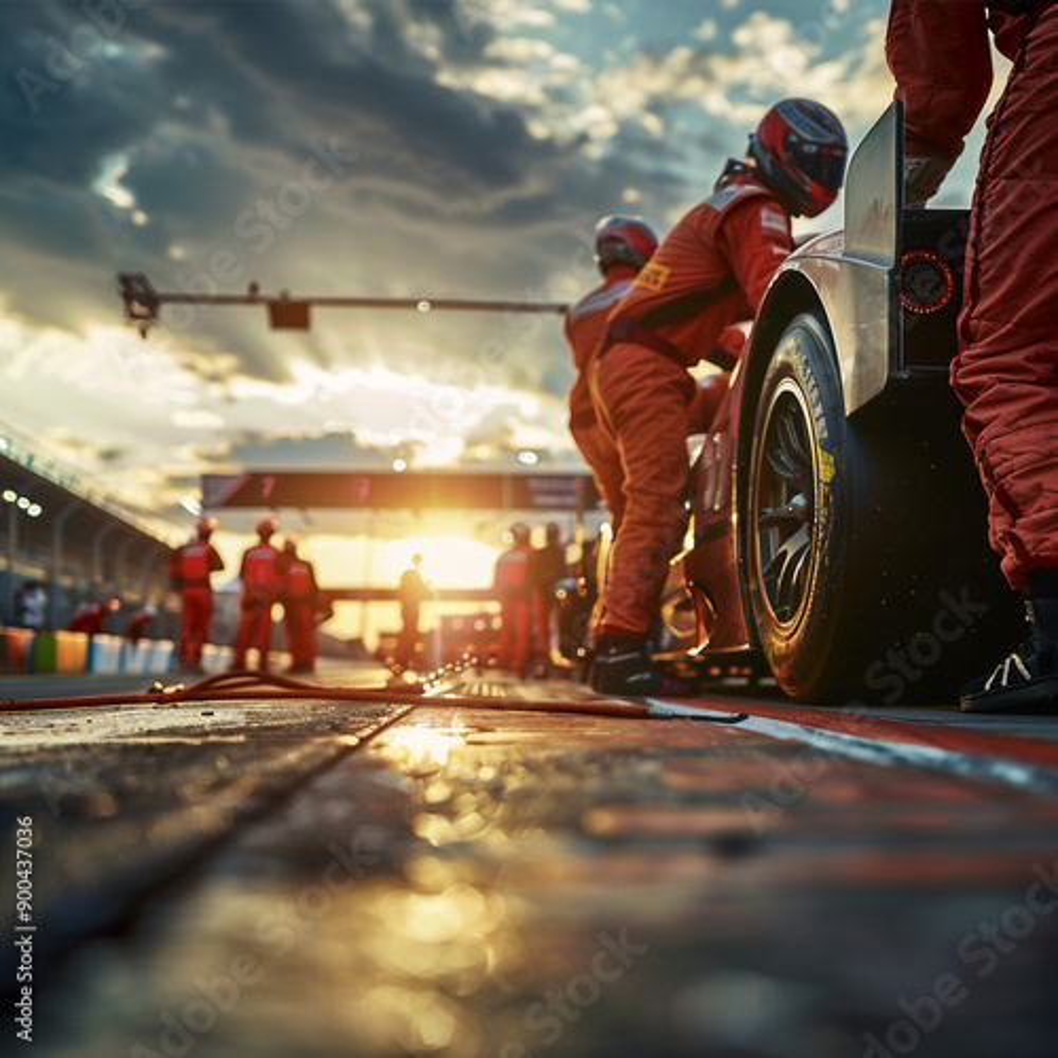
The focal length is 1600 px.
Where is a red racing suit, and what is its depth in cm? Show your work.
Location: (663, 377)
Edges: (604, 631), (731, 178)
Span in the image = sqrt((731 - 604)**2 + (631 - 178)**2) = 470 px
Physical span ~ 117.1 cm
Depth = focal length * physical span / span in the image = 1600 * 117.1 / 470 = 398.6 cm
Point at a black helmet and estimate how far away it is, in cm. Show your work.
Location: (800, 155)
Edges: (788, 100), (815, 214)
Span in the image = sqrt((815 - 788)**2 + (214 - 100)**2) = 117 px
Physical span ~ 29.4 cm
Depth = focal length * physical span / span in the image = 1600 * 29.4 / 117 = 402.1 cm
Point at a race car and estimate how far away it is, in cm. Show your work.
Location: (843, 470)
Edges: (817, 699), (898, 102)
Span in the image = sqrt((898 - 817)**2 + (699 - 102)**2) = 602 px
Physical span ~ 110.1 cm
Depth = focal length * physical span / span in the image = 1600 * 110.1 / 602 = 292.6 cm
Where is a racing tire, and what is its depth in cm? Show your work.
Location: (866, 538)
Edges: (803, 314), (913, 699)
Span in the image = sqrt((913 - 803)**2 + (699 - 314)**2) = 400 px
Physical span ~ 73.3 cm
Depth = focal length * physical span / span in the image = 1600 * 73.3 / 400 = 293.2 cm
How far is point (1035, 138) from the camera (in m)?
2.618
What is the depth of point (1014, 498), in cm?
257.9
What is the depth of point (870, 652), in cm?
292.6
